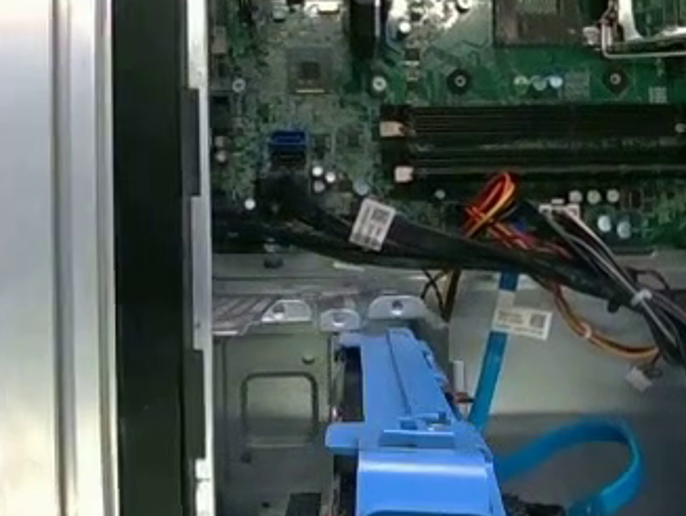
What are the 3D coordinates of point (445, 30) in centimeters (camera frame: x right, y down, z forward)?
(5.0, -11.0, 39.9)

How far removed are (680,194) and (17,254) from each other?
0.329 metres

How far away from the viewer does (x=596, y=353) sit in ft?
1.375

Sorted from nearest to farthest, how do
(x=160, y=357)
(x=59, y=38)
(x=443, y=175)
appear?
(x=160, y=357) → (x=443, y=175) → (x=59, y=38)

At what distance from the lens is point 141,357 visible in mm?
242

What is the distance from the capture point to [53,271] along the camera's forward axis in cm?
41.8

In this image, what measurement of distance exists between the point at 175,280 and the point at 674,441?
293 mm

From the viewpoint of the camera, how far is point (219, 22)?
0.396 m

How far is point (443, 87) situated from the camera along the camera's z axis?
40.0 centimetres

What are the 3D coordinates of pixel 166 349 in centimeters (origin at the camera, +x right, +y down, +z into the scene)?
(-5.1, 2.6, 24.2)

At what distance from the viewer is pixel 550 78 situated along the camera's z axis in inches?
15.50

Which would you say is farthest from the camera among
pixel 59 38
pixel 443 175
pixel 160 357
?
pixel 59 38

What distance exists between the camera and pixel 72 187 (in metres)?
0.416

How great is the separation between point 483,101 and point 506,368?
132 millimetres

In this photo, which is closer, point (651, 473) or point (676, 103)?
point (676, 103)

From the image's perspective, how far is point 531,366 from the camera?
16.51 inches

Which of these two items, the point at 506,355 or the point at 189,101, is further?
the point at 506,355

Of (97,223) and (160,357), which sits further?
(97,223)

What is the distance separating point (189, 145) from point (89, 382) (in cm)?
21.7

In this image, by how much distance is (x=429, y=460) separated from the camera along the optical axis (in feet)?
0.390

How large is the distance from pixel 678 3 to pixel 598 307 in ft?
0.505

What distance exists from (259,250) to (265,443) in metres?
0.096

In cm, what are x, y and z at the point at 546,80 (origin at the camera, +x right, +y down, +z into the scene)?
(9.8, -8.6, 39.7)
